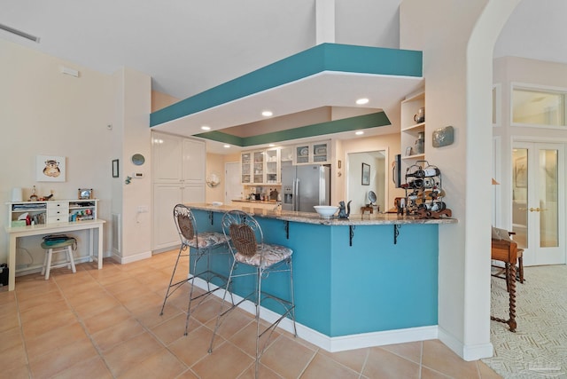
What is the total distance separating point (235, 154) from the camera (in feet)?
21.9

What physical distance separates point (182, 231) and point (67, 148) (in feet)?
9.70

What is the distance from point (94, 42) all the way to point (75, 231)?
2893mm

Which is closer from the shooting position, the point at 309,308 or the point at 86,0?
the point at 309,308

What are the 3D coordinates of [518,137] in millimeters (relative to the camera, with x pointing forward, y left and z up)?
(3381, -3655, 812)

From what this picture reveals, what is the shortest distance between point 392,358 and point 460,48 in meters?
2.41

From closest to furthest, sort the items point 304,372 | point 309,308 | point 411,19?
point 304,372, point 309,308, point 411,19

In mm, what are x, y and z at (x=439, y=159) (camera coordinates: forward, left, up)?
(1838, -1321, 254)

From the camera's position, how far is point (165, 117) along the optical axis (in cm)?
354

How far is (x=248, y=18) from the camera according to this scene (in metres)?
2.56

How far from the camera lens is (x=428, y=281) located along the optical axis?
186 cm

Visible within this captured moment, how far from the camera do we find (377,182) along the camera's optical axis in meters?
5.84

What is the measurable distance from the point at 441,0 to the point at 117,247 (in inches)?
207

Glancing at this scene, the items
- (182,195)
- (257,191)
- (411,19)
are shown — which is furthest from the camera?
(257,191)

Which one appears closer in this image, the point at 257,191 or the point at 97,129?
the point at 97,129

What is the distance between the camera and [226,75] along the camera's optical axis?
382cm

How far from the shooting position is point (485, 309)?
164 cm

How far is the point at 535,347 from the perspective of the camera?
1720 millimetres

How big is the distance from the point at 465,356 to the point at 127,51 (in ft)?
16.8

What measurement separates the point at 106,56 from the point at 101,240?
110 inches

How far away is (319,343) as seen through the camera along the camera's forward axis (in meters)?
1.75

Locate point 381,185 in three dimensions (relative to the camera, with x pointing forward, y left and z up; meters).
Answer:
(5.79, -2.60, 0.09)

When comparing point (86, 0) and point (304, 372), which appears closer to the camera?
point (304, 372)
